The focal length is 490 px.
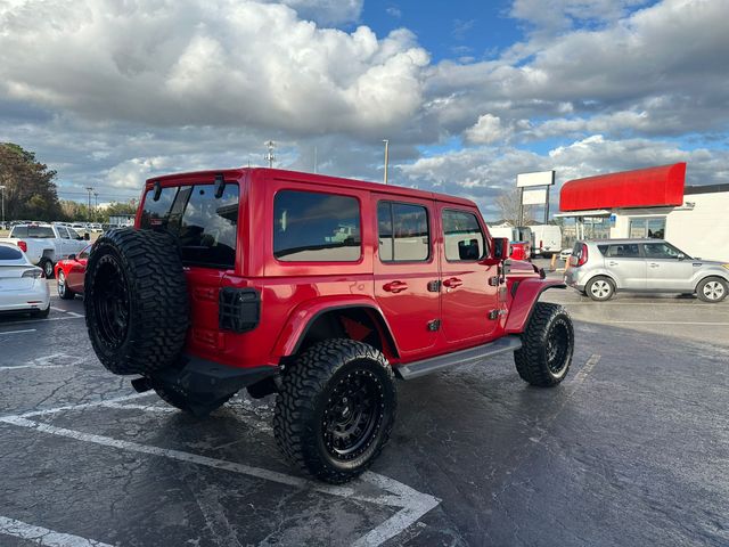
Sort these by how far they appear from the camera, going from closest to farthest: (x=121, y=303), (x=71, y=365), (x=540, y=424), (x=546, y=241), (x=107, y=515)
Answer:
(x=107, y=515)
(x=121, y=303)
(x=540, y=424)
(x=71, y=365)
(x=546, y=241)

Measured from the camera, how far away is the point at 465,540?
105 inches

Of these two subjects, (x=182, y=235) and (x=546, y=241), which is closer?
(x=182, y=235)

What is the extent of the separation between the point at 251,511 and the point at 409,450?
52.9 inches

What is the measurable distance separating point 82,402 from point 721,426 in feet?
19.4

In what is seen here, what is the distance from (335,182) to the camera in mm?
3570

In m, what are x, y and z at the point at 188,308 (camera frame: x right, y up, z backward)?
(-1.14, -0.23, -3.19)

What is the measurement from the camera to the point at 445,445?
390 cm

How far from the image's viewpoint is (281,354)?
3.08 metres

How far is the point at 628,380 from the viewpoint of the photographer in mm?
5816

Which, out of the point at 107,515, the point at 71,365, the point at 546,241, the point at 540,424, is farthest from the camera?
the point at 546,241

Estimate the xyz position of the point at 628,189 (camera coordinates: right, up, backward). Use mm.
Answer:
(13699, 4349, -25531)

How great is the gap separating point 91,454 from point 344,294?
223cm

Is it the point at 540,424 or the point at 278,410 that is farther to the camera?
the point at 540,424

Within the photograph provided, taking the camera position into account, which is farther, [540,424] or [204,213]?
[540,424]

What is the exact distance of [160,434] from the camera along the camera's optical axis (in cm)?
400

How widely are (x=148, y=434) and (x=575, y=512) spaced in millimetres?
3205

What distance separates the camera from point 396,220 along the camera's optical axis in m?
3.98

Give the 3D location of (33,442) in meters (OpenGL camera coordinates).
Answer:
(-2.55, -1.30, -3.79)

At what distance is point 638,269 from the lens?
12.8 metres

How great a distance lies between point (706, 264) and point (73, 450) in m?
14.4

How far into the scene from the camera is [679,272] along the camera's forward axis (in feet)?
41.9

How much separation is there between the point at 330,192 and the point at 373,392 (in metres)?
1.46
